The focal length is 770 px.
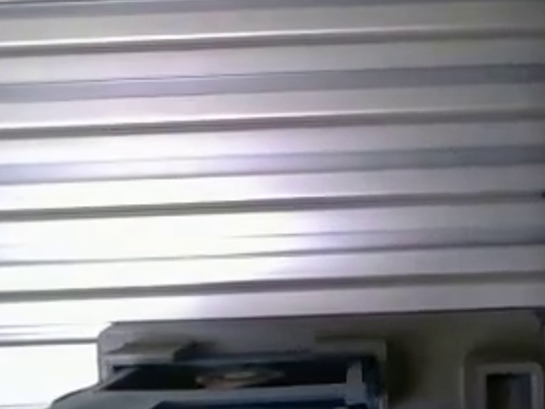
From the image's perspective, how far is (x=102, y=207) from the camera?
389mm

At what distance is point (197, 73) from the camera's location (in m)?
0.388

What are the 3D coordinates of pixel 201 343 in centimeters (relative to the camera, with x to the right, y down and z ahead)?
(-3.4, 6.8, 37.6)

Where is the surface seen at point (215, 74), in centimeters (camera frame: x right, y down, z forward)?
(-2.7, -6.2, 38.7)

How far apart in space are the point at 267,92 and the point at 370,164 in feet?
0.200

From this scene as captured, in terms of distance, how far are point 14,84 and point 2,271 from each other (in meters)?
0.092

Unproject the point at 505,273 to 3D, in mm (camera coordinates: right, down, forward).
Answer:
(113, 33, 365)

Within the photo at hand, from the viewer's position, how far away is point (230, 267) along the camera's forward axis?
38.0 centimetres

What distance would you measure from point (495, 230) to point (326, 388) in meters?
0.144

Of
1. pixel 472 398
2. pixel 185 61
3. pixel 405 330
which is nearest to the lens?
pixel 472 398

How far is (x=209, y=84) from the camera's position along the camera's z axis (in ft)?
1.270

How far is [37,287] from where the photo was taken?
390 mm

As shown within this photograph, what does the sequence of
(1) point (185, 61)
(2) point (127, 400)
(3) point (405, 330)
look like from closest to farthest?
1. (2) point (127, 400)
2. (3) point (405, 330)
3. (1) point (185, 61)

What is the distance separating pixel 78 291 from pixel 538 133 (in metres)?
0.238

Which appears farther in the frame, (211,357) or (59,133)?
(59,133)

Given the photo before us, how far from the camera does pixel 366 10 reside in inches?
14.97

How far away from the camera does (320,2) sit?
38.3cm

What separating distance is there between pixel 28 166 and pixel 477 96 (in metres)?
0.222

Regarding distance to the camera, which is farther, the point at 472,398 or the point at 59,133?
the point at 59,133

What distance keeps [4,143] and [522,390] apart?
275 millimetres

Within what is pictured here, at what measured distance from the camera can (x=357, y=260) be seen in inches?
14.70

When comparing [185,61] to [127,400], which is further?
[185,61]

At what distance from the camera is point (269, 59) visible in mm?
384
